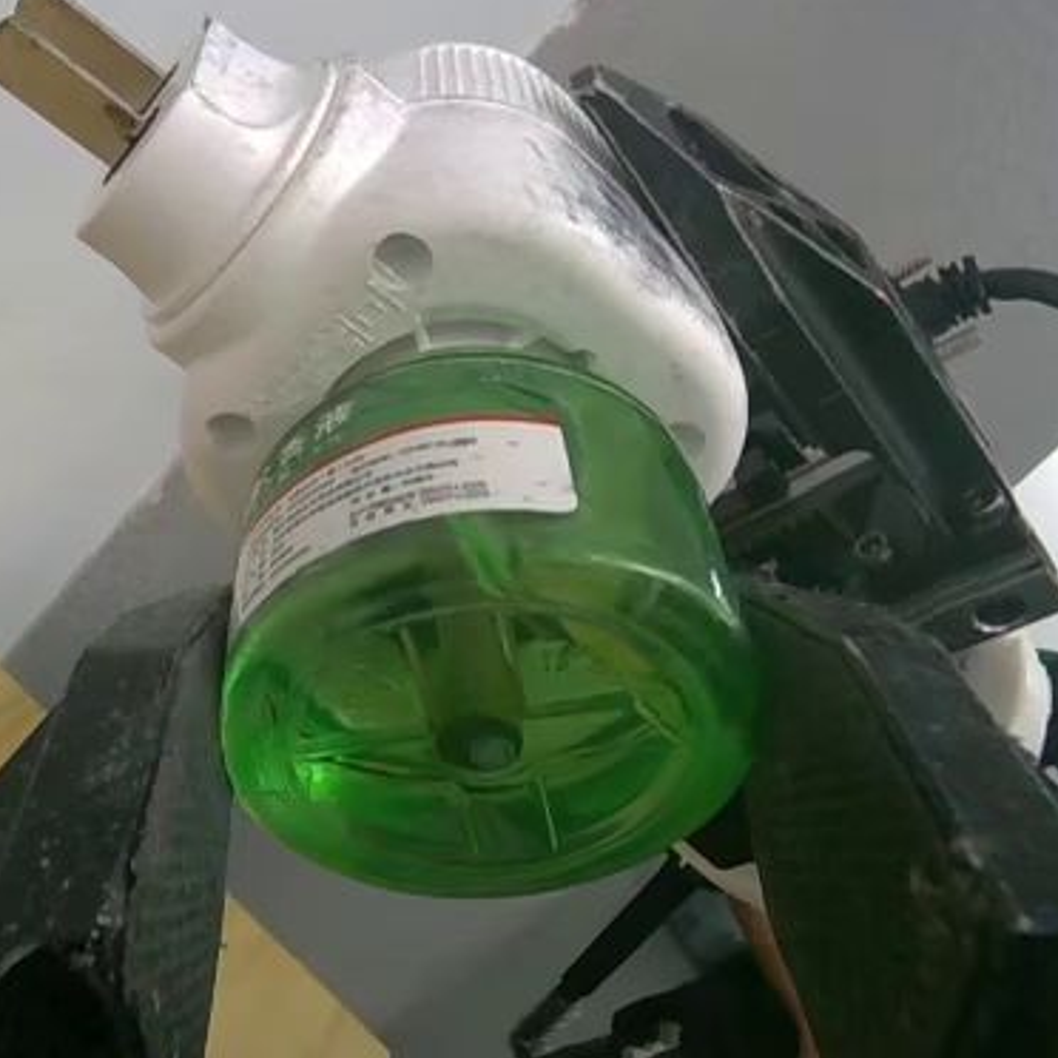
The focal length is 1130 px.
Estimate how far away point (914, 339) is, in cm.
12.3
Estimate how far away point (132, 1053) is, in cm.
6.3
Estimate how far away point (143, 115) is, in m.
0.10
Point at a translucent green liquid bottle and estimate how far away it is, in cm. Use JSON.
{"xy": [490, 689], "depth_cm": 8.9}
